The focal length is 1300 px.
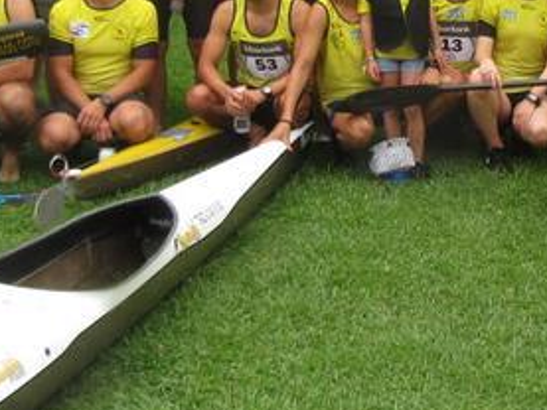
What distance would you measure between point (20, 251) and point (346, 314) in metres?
1.16

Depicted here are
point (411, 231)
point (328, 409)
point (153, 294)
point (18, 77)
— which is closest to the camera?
point (328, 409)

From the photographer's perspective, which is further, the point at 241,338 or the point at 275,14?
the point at 275,14

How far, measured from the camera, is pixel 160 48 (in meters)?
7.01

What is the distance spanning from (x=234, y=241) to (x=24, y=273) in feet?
3.74

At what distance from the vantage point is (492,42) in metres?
6.53

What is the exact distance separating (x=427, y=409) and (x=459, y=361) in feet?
1.23

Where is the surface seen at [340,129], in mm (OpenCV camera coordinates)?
(342, -386, 6622)

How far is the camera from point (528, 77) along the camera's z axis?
6.63m

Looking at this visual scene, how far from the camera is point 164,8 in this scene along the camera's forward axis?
755cm

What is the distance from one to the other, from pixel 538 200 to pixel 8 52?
8.90 ft

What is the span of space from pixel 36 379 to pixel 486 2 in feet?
11.3

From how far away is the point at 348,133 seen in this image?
6602 mm

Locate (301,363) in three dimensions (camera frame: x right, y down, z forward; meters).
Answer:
(0.10, 0.53, 4.39)

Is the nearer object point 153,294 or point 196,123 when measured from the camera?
point 153,294

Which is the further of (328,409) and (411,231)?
(411,231)

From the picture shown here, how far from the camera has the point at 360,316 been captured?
4768 mm

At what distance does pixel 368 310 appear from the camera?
4818 millimetres

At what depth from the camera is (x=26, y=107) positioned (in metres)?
6.74

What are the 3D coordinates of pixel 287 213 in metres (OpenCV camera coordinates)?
(0.07, 0.04, 6.00)

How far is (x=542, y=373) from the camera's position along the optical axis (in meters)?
4.20

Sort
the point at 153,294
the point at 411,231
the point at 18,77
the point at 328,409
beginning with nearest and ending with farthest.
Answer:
the point at 328,409 → the point at 153,294 → the point at 411,231 → the point at 18,77

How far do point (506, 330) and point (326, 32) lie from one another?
8.36ft
